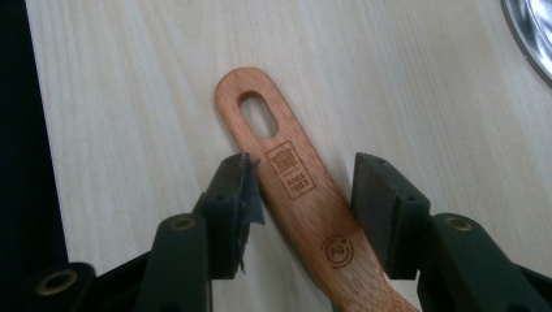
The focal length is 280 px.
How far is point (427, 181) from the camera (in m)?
0.12
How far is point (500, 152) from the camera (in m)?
0.12
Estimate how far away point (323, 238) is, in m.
0.10
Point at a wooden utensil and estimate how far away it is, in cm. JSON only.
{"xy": [294, 178], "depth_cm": 10.6}
